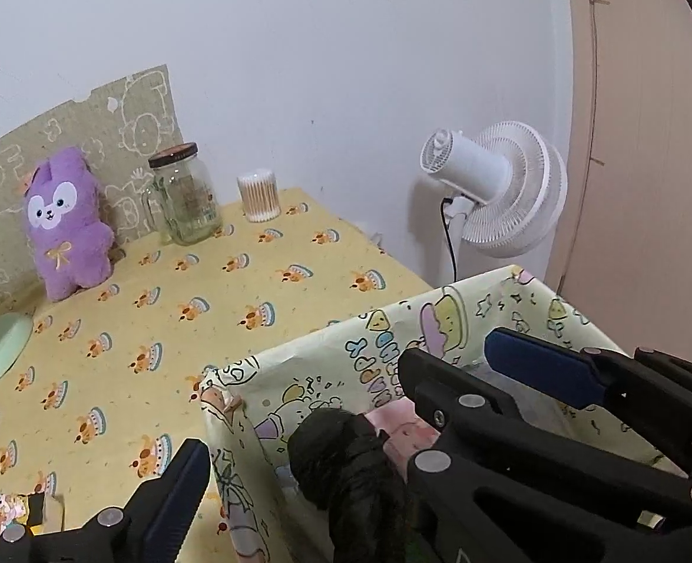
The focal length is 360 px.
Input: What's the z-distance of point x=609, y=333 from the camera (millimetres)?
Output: 972mm
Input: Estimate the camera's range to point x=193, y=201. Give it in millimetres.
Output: 474mm
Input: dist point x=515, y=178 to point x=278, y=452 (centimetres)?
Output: 63.1cm
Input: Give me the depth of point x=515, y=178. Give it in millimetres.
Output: 614mm
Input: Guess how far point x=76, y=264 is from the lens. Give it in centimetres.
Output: 41.4cm
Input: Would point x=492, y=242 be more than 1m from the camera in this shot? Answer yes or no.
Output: no
